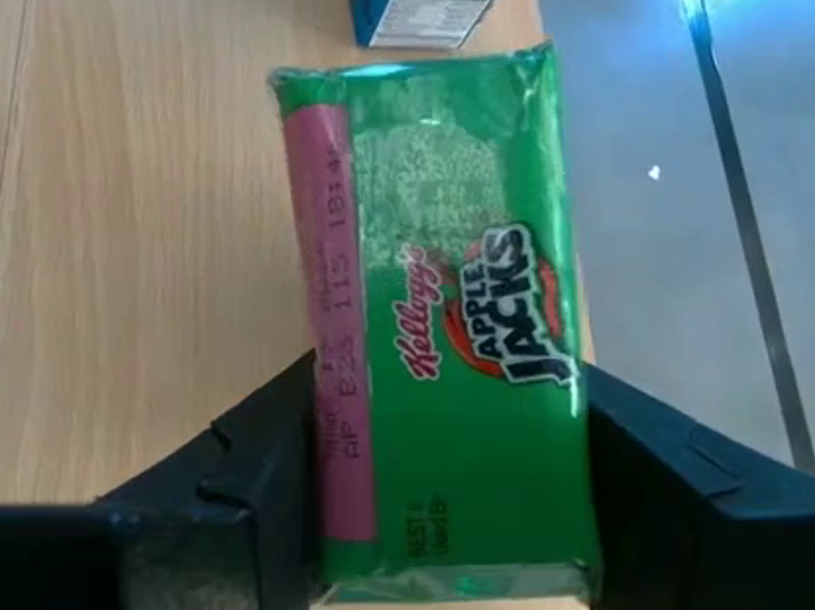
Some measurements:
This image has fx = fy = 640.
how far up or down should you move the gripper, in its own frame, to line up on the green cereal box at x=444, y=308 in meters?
Up: 0.023 m.
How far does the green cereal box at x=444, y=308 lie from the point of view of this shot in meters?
Approximately 0.077 m.
